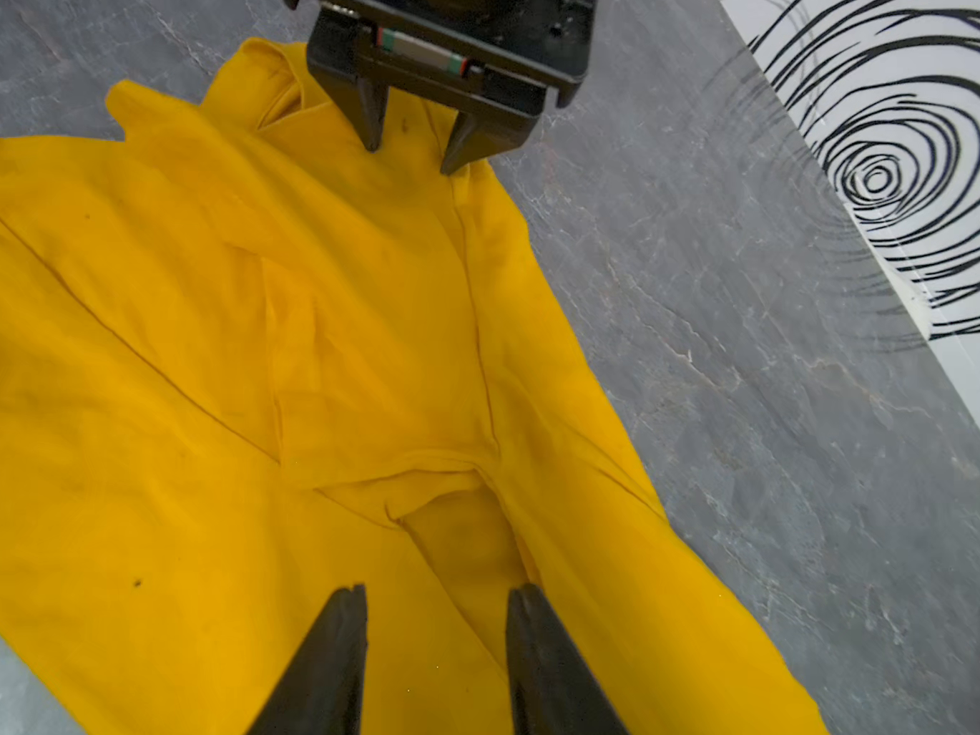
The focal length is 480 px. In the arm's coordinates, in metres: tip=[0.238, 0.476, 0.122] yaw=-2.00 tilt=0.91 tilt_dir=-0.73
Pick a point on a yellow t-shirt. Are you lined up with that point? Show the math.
Yellow t-shirt: at (194, 371)
Spot straight below the gripper: (343, 578)
Gap right in the picture ≈ -0.064 m
Gap up in the picture ≈ 0.068 m
Picture right, in the arm's axes = (cos(yaw), sin(yaw)) = (cos(-2.00), sin(-2.00)) = (-0.416, -0.909)
Picture up, in the arm's axes = (-sin(yaw), cos(yaw)) = (0.909, -0.416)
Move = gap right · picture right + gap up · picture up = -0.064 · (-0.416, -0.909) + 0.068 · (0.909, -0.416) = (0.088, 0.030) m
Target = tip + move = (0.238, 0.476) + (0.088, 0.030) = (0.326, 0.506) m
Length of the move = √(0.088² + 0.030²) = 0.093 m
Lined up (within 0.02 m)? 0.093 ≥ 0.02, so no
